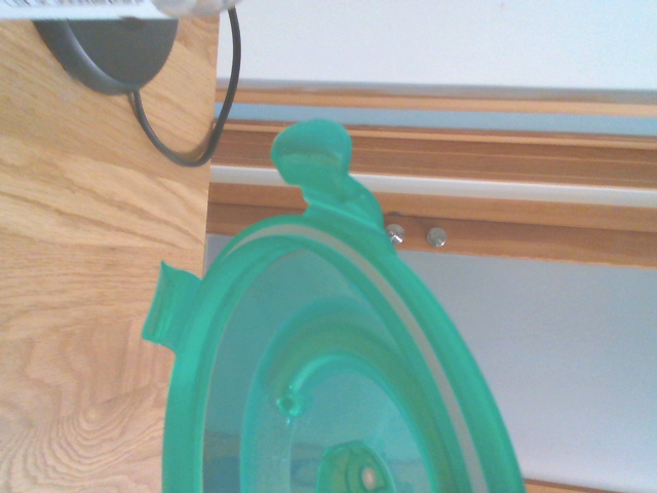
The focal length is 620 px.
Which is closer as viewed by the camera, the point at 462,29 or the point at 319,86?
the point at 462,29

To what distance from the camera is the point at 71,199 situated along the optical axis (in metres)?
0.368

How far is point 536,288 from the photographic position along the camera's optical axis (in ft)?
6.396

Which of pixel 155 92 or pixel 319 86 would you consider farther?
pixel 319 86

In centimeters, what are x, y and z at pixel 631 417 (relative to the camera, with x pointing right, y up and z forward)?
(91.3, -53.4, 190.0)

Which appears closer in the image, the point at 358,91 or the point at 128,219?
the point at 128,219

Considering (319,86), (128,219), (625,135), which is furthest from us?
(625,135)

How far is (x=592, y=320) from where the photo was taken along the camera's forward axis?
1909 millimetres

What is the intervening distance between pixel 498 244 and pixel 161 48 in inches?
65.43

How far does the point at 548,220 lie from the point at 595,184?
0.253 m

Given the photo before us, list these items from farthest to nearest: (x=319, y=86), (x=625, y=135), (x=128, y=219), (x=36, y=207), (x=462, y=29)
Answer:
(x=625, y=135), (x=319, y=86), (x=462, y=29), (x=128, y=219), (x=36, y=207)

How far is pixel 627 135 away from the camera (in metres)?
1.554

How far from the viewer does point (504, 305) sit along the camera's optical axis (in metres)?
1.990

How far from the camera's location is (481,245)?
1.964m

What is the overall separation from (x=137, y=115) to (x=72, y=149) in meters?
0.072

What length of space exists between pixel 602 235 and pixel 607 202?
0.387ft

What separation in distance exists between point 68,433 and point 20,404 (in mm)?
52

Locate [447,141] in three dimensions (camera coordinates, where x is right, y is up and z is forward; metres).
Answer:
(0.327, 0.279, 1.740)

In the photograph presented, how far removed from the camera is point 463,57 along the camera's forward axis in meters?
0.743

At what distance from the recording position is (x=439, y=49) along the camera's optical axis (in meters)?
0.734

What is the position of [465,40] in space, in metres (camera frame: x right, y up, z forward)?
(0.152, 0.225, 0.703)

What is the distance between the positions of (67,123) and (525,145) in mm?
1495

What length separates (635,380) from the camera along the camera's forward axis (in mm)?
1884
